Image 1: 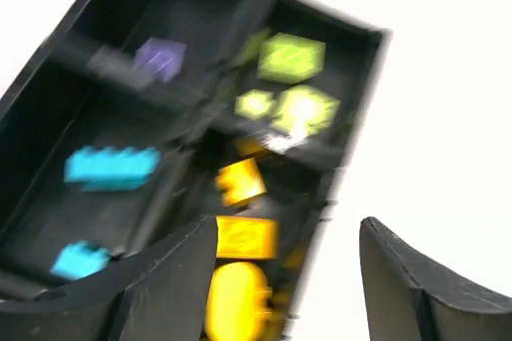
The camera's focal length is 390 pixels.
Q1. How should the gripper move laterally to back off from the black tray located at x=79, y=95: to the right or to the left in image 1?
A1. right

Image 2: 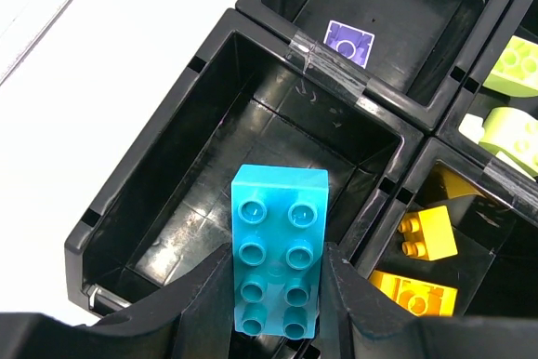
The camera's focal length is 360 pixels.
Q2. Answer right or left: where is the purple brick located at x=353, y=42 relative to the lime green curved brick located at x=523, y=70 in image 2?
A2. left

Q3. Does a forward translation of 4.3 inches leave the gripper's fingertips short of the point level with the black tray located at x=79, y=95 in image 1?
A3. Yes.

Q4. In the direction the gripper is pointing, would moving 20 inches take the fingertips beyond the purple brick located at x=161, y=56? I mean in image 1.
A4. Yes.

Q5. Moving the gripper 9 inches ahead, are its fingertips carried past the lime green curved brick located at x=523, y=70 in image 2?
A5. Yes.

